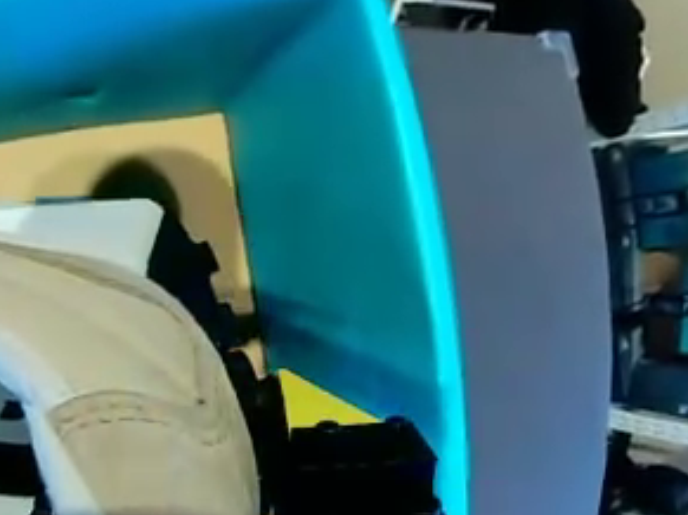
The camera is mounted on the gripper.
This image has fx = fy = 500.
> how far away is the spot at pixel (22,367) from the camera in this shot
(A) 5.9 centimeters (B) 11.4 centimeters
A
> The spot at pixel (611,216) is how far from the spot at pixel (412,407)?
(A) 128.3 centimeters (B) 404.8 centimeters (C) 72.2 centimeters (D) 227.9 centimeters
A
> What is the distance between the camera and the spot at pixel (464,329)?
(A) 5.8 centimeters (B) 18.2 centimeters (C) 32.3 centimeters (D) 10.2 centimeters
C
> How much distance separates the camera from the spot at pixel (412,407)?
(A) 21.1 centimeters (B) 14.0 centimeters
B
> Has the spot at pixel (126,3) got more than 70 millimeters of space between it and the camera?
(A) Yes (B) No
A
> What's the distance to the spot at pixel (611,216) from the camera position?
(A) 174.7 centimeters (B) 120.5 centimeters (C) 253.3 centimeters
B
